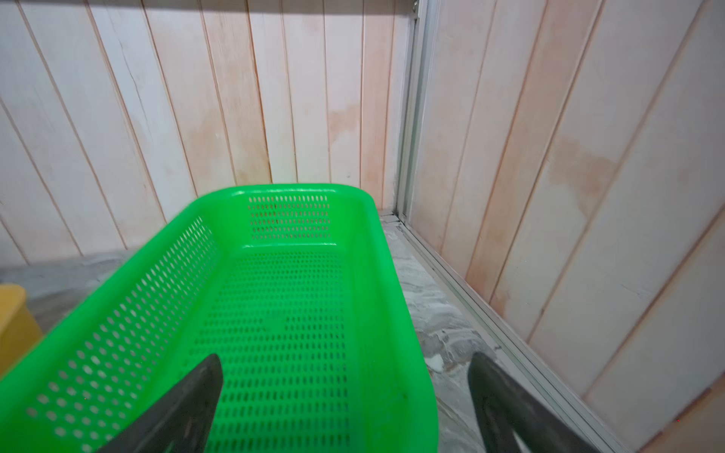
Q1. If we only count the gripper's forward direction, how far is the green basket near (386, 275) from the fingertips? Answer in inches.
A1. 4.8

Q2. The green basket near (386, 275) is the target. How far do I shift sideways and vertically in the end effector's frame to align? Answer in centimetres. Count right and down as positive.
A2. [+3.3, +5.3]

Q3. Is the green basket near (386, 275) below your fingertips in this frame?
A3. no

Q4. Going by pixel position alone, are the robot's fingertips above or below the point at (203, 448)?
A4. above

